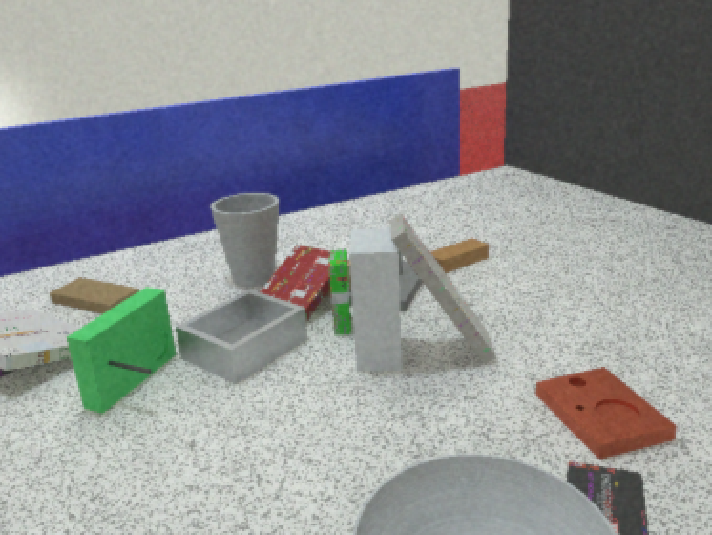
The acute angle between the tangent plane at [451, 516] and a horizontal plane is 49°.
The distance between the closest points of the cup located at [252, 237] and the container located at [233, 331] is 83 mm.
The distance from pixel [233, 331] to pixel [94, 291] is 224 mm.
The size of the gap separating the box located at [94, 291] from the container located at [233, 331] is 153 mm.
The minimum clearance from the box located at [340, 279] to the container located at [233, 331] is 29 mm.
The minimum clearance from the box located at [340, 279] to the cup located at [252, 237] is 125 mm.
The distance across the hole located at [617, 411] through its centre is 36 mm.
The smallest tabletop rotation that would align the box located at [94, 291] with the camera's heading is 63°.
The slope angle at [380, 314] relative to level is 90°.
